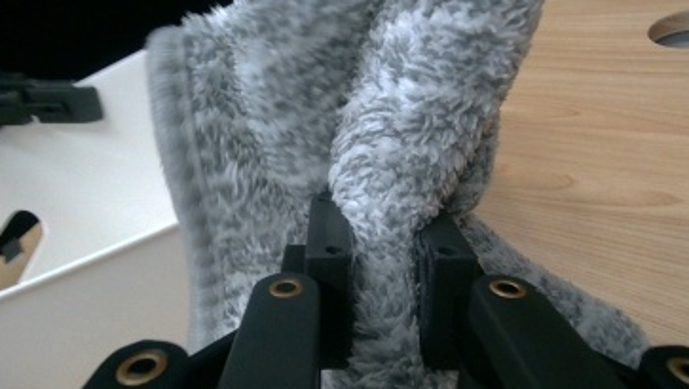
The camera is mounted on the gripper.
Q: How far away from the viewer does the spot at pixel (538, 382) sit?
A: It's about 0.051 m away.
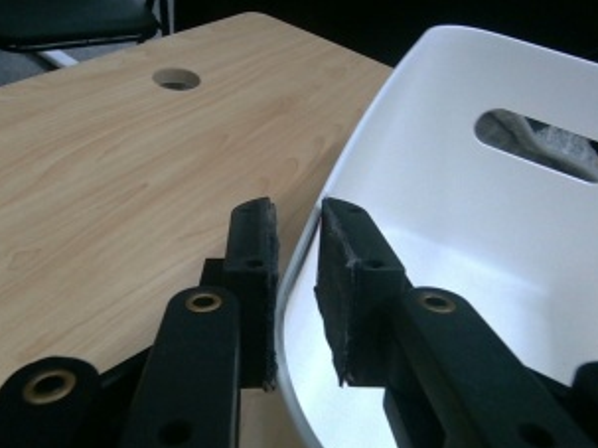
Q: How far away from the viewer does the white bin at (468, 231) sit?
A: It's about 0.302 m away.
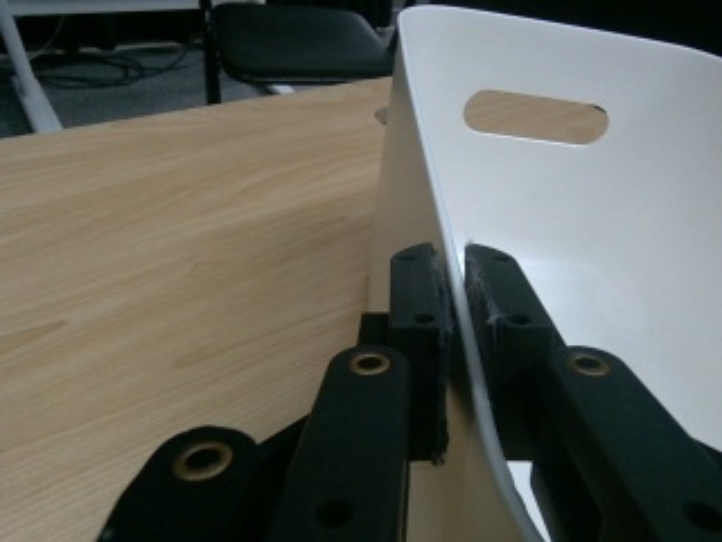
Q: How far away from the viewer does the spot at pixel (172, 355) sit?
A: It's about 0.250 m away.
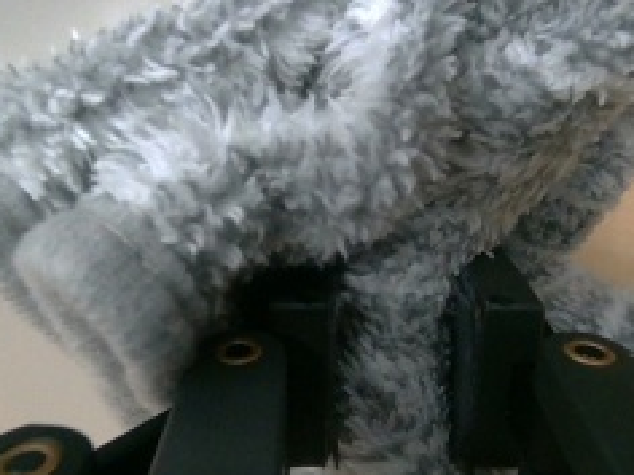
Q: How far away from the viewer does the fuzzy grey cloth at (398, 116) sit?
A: It's about 0.069 m away.
